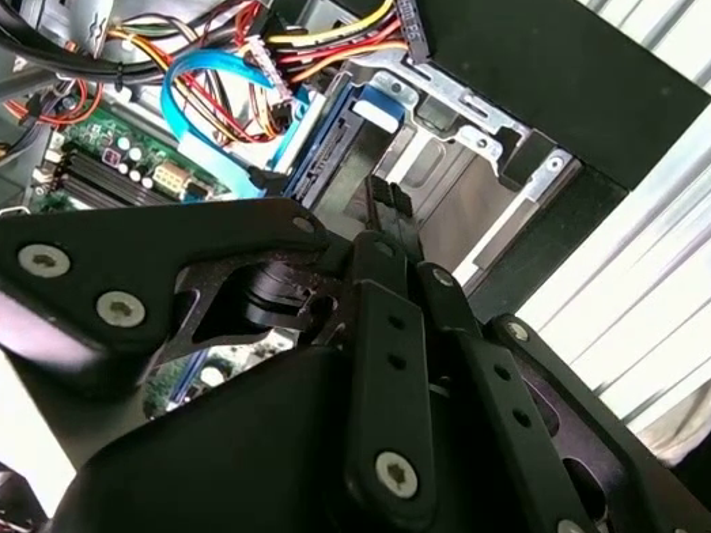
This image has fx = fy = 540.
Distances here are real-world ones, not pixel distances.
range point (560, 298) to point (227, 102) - 27.4cm
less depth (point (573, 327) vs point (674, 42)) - point (674, 42)
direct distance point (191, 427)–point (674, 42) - 35.4cm
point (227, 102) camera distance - 31.7cm
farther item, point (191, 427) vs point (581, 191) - point (581, 191)
